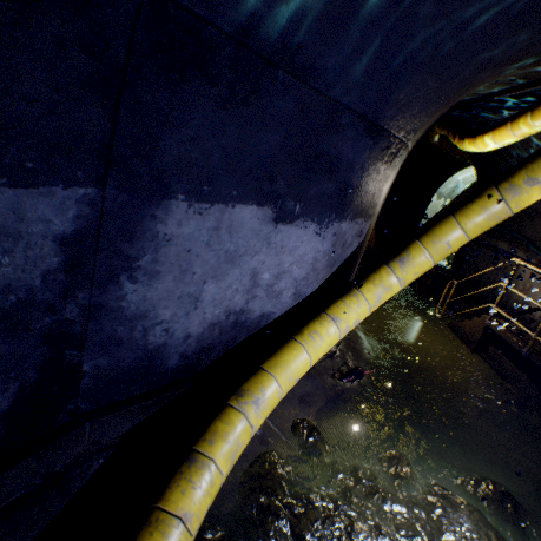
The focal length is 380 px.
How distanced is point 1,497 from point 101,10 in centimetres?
253

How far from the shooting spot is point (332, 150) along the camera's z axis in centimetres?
341

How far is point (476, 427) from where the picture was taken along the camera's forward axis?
5042 millimetres

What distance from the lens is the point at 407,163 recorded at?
15.1m

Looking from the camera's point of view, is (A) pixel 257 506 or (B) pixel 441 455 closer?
(A) pixel 257 506

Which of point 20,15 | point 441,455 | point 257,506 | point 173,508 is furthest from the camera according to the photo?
point 441,455

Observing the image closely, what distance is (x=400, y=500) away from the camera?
306 centimetres

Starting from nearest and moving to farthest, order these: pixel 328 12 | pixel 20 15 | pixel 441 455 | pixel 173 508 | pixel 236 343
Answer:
1. pixel 20 15
2. pixel 173 508
3. pixel 328 12
4. pixel 236 343
5. pixel 441 455

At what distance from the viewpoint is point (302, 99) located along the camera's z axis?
2.90 meters

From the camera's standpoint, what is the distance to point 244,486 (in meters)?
2.96

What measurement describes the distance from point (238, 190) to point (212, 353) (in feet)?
4.89

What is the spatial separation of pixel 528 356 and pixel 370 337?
259 cm

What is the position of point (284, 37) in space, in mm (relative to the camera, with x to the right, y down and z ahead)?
(101, -1432, 2488)

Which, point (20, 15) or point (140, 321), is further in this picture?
point (140, 321)

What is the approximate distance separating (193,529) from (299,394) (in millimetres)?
2096

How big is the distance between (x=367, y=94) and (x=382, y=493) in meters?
3.47

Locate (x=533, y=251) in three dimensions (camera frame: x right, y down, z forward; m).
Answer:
(6.06, -0.42, 8.28)

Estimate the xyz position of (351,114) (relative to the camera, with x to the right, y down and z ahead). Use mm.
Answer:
(709, -1313, 3315)

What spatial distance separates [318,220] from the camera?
3.73 meters

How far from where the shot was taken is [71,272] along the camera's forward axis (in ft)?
7.14

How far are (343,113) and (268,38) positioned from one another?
1042 mm

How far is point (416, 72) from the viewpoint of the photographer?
3.37 meters
